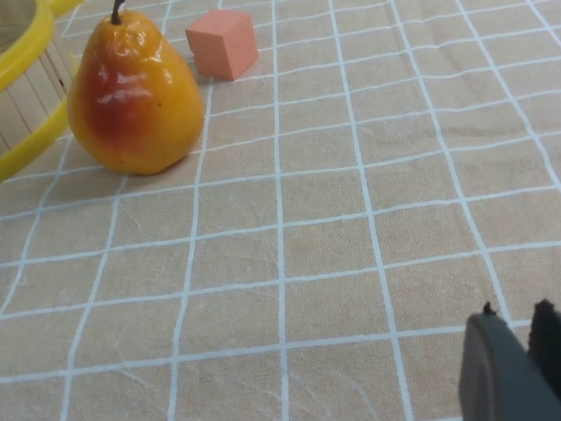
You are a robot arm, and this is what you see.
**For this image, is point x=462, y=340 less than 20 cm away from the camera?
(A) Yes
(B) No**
B

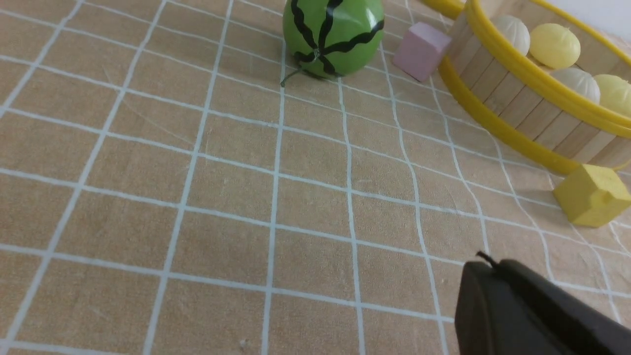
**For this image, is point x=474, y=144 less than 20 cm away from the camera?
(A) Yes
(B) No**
B

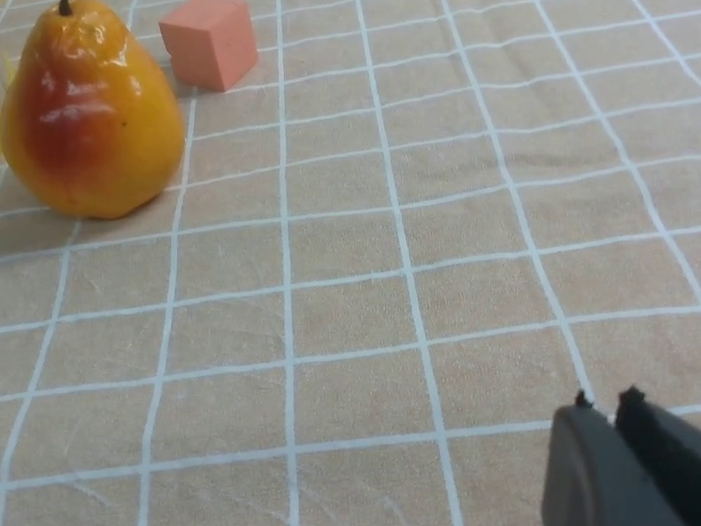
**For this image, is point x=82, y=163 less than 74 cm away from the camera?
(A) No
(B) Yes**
B

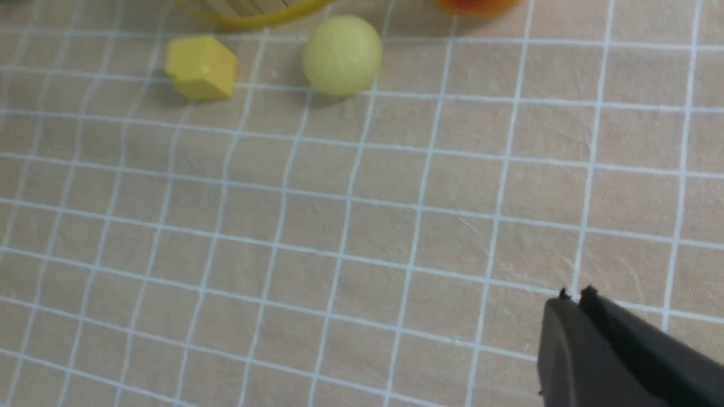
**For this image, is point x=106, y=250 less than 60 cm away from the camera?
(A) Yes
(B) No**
A

